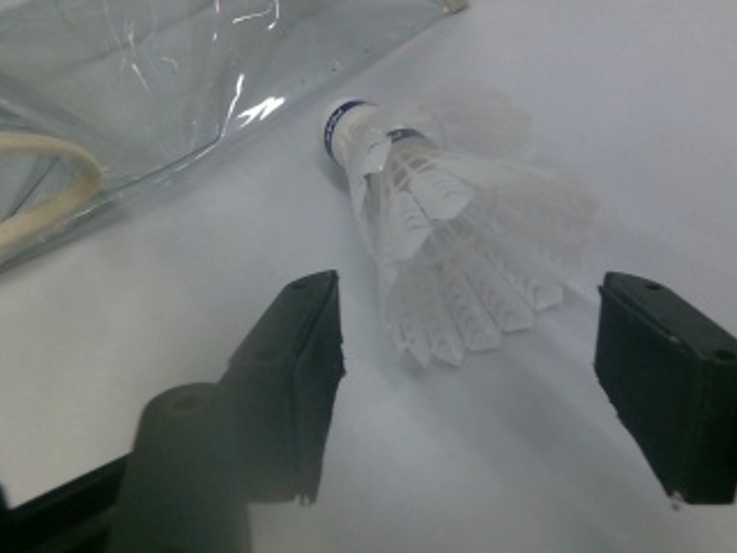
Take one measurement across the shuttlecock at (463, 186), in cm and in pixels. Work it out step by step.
Physical span ≈ 7.7 cm
Endpoints: (432, 94), (511, 330)
Apparent span = √((511 − 432)² + (330 − 94)²) = 249 px
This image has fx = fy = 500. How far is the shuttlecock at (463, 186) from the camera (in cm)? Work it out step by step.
Distance from the camera = focal length × physical span ÷ apparent span = 500 × 7.7 ÷ 249 = 15.5 cm
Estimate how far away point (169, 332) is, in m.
0.17
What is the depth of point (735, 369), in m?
0.07
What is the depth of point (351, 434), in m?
0.14
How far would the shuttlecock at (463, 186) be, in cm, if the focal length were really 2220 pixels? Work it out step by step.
Distance from the camera = focal length × physical span ÷ apparent span = 2220 × 7.7 ÷ 249 = 68.7 cm
